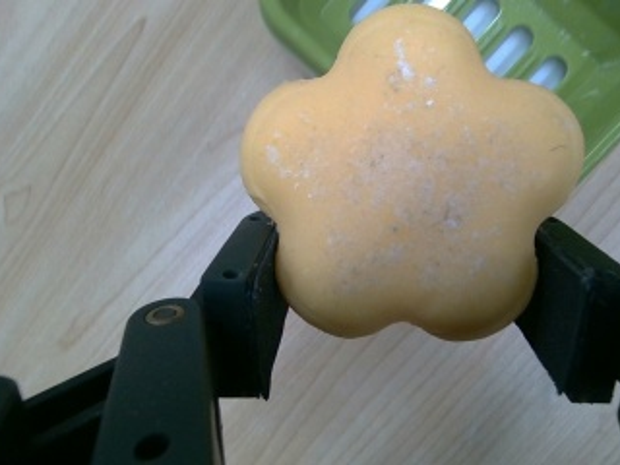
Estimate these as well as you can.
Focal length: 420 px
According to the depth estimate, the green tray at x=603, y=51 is 14.5 cm from the camera.
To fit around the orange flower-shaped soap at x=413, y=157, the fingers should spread 6.3 cm.
